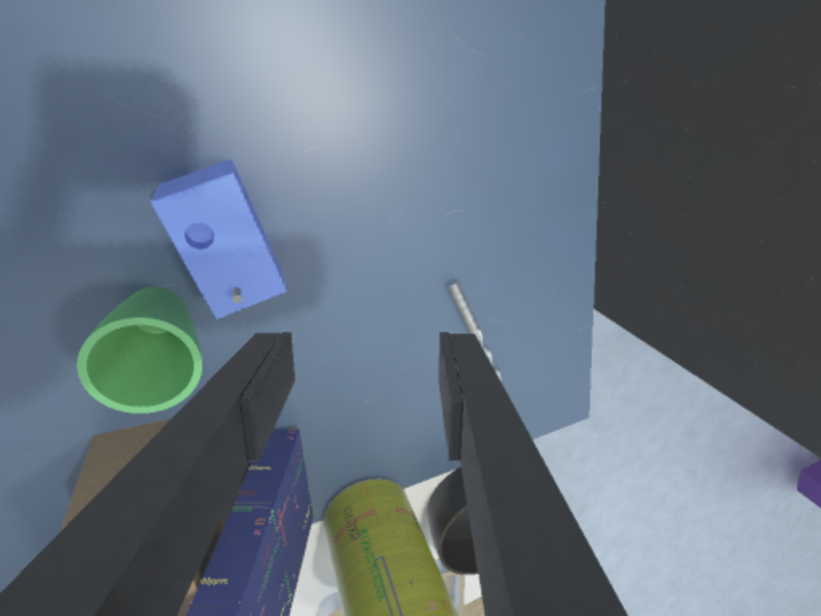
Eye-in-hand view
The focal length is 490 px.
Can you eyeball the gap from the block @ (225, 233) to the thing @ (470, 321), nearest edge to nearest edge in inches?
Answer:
4 inches
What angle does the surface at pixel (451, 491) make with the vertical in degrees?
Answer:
9 degrees
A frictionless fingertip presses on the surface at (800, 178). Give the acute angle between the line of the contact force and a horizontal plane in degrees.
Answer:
0 degrees
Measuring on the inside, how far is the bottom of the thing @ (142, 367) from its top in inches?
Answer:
2 inches
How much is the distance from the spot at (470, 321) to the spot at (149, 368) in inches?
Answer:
7 inches
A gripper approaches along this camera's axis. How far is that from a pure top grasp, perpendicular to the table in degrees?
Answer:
32 degrees
